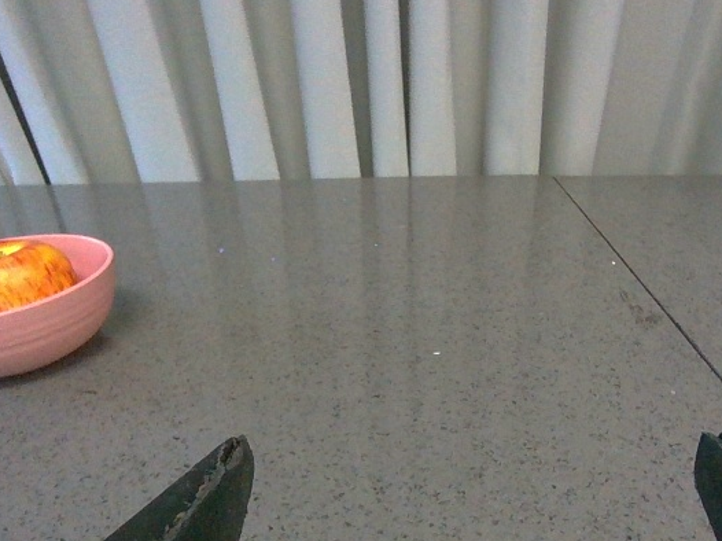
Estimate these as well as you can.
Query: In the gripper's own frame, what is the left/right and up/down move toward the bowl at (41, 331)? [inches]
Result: 8.4 in to the left, then 3.3 in down
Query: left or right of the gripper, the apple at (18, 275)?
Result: Left
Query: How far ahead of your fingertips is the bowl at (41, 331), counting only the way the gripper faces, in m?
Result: 0.180 m
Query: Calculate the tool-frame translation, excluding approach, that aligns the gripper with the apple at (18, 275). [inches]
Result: 9.6 in to the left, then 2.6 in down
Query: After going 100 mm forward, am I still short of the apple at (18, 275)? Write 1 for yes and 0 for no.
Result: 1
